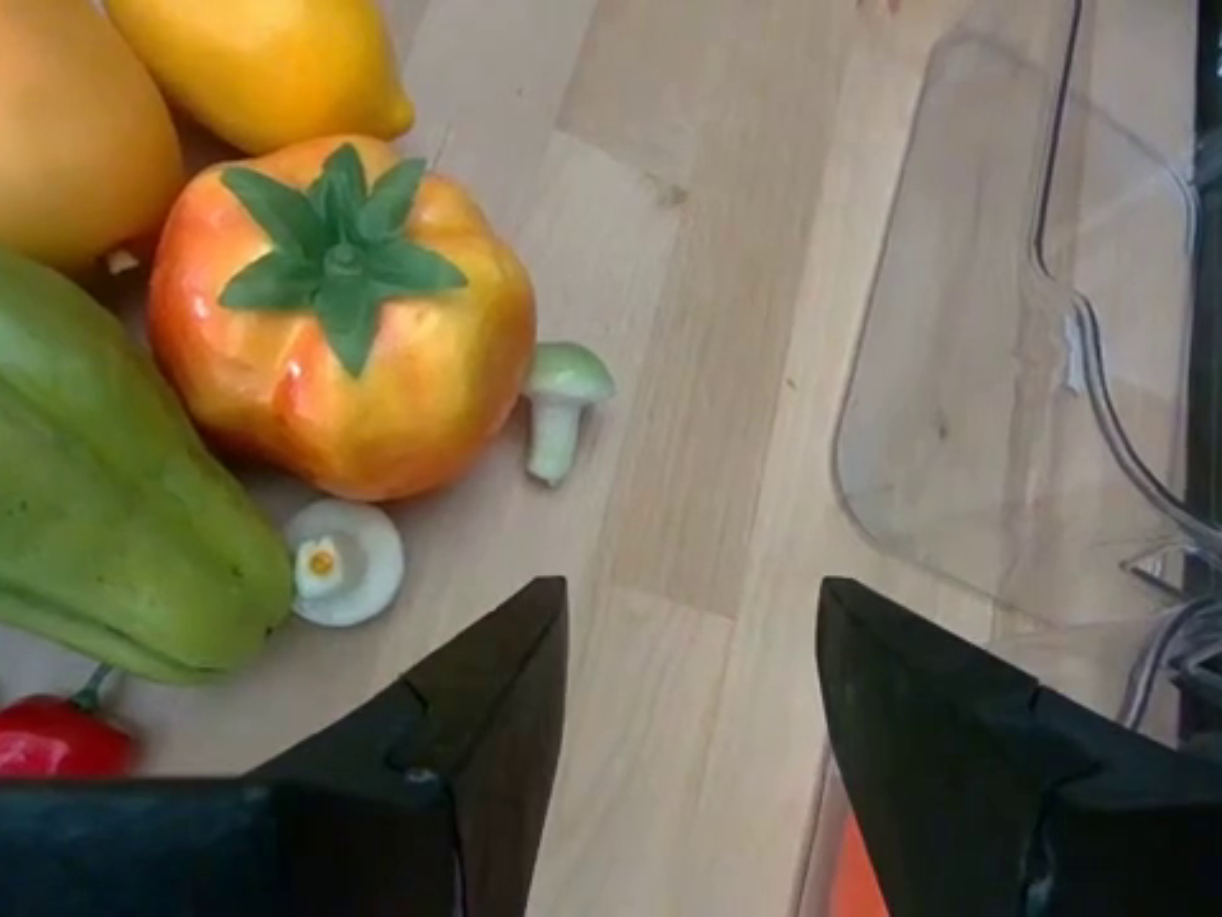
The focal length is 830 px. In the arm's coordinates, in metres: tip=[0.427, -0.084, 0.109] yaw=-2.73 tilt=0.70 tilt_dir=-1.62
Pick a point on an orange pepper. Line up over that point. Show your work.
Orange pepper: pixel (337, 322)
Where the gripper would land: (505, 652)
Offset right in the picture ≈ -0.050 m
Offset up in the picture ≈ 0.059 m
Picture right, in the arm's axes = (cos(yaw), sin(yaw)) = (cos(-2.73), sin(-2.73)) = (-0.916, -0.400)
Picture up, in the arm's axes = (-sin(yaw), cos(yaw)) = (0.400, -0.916)
Move = offset right × picture right + offset up × picture up = -0.050 × (-0.916, -0.400) + 0.059 × (0.400, -0.916) = (0.069, -0.034) m
Goal = tip + move = (0.427, -0.084) + (0.069, -0.034) = (0.496, -0.118) m
Length of the move = √(0.069² + (-0.034)²) = 0.077 m
Lined up before the move (within 0.02 m)? 0.077 ≥ 0.02, so no
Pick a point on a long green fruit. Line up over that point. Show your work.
Long green fruit: pixel (11, 459)
Where the gripper would land: (505, 652)
Offset right in the picture ≈ -0.097 m
Offset up in the picture ≈ 0.026 m
Picture right, in the arm's axes = (cos(yaw), sin(yaw)) = (cos(-2.73), sin(-2.73)) = (-0.916, -0.400)
Picture up, in the arm's axes = (-sin(yaw), cos(yaw)) = (0.400, -0.916)
Move = offset right × picture right + offset up × picture up = -0.097 × (-0.916, -0.400) + 0.026 × (0.400, -0.916) = (0.099, 0.015) m
Goal = tip + move = (0.427, -0.084) + (0.099, 0.015) = (0.526, -0.069) m
Length of the move = √(0.099² + 0.015²) = 0.100 m
Lined up before the move (within 0.02 m)? 0.100 ≥ 0.02, so no
